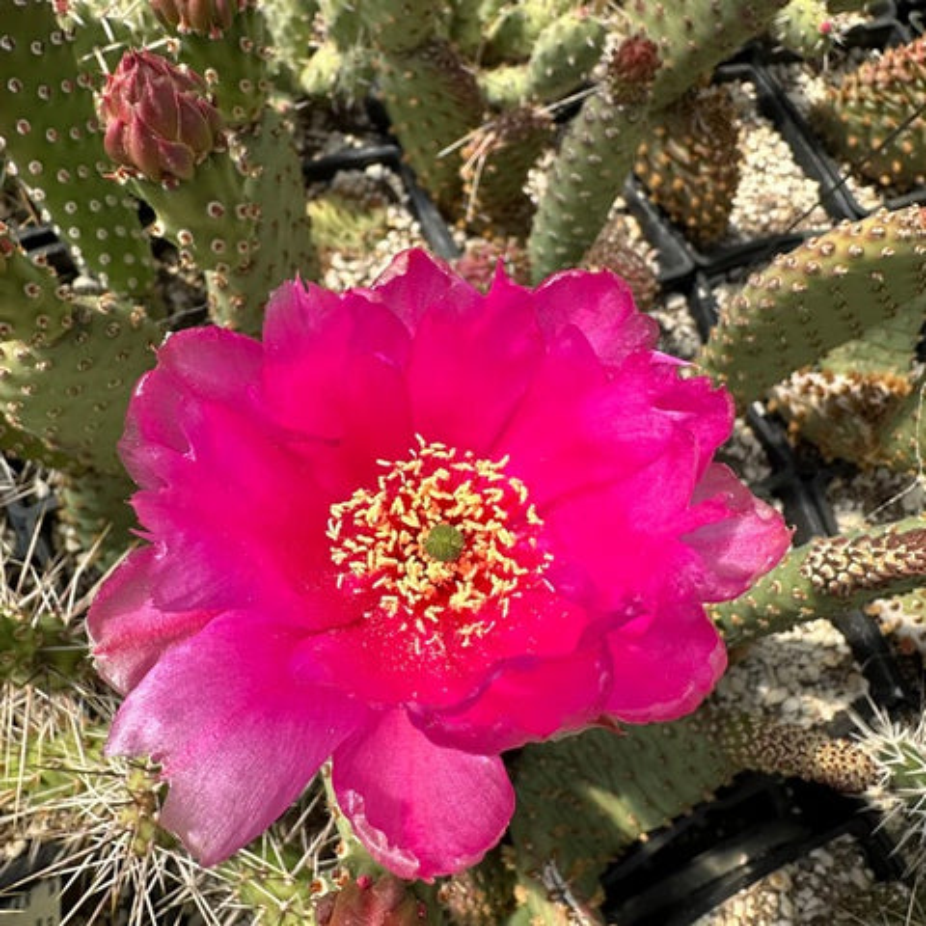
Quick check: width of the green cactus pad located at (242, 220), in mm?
about 26 mm

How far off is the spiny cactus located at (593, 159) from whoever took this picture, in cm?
about 30.1 cm

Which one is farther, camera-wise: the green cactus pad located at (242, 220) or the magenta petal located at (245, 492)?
the green cactus pad

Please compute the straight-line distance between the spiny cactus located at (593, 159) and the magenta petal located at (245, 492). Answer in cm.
about 12.3 cm

